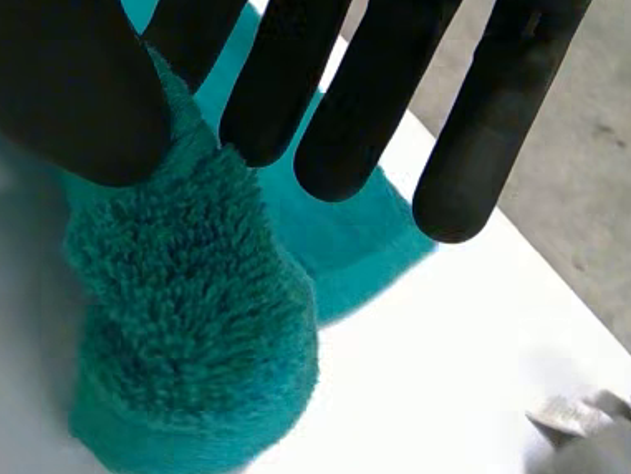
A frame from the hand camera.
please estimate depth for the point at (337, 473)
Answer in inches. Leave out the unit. 7
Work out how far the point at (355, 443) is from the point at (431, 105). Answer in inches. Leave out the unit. 18
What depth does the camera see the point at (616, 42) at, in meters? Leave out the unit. 0.55
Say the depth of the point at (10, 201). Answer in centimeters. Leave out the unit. 16
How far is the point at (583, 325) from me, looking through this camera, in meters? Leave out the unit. 0.51
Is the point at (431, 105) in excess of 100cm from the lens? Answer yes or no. No.
